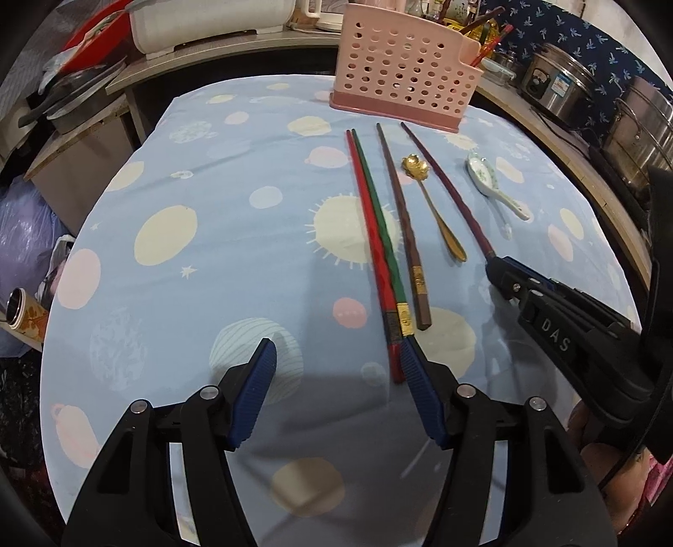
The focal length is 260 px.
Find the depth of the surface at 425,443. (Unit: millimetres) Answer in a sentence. Seen from the camera, the surface at 425,443 lies at a depth of 108 mm.
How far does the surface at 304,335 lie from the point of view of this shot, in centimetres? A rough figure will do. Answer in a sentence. From the viewpoint of this photo, the surface at 304,335 is 13 cm away.
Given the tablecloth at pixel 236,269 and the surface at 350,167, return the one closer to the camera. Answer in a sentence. From the camera's viewpoint, the closer of the tablecloth at pixel 236,269 and the surface at 350,167 is the tablecloth at pixel 236,269.
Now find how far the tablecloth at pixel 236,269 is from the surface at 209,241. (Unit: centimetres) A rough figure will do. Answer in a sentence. The surface at 209,241 and the tablecloth at pixel 236,269 are 3 cm apart.
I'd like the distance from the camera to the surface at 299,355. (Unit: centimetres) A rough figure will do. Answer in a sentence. The range from the camera to the surface at 299,355 is 13 cm.
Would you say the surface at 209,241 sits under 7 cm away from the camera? No
